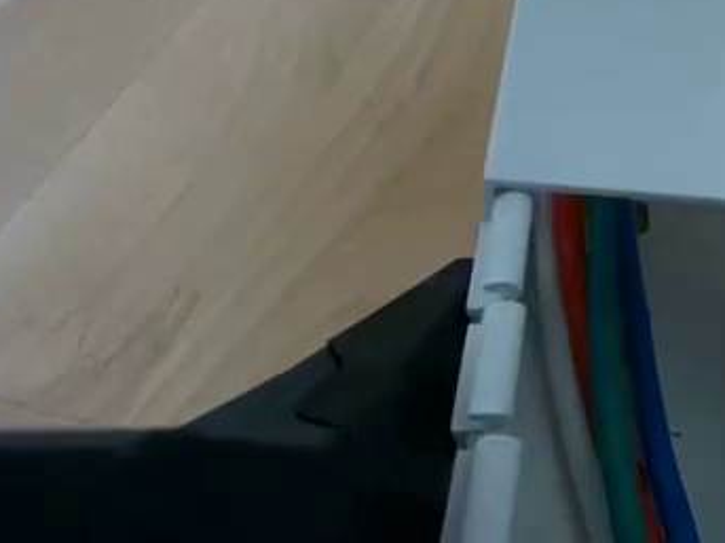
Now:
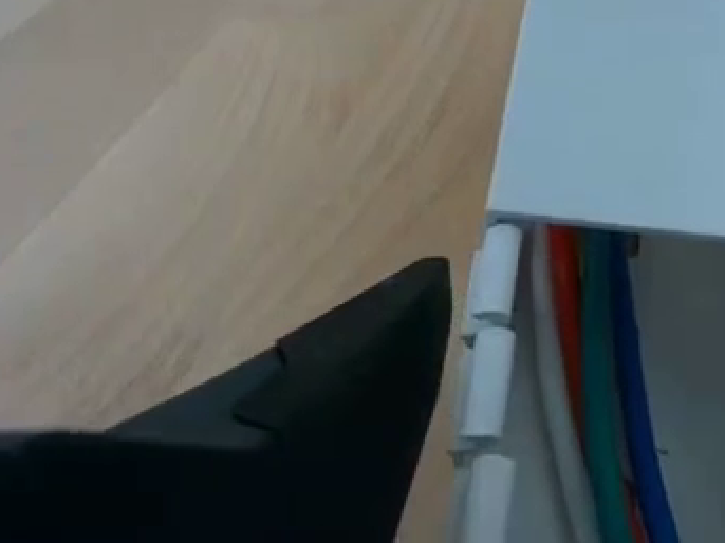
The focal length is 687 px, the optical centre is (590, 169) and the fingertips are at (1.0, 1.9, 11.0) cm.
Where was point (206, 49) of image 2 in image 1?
[192, 20]
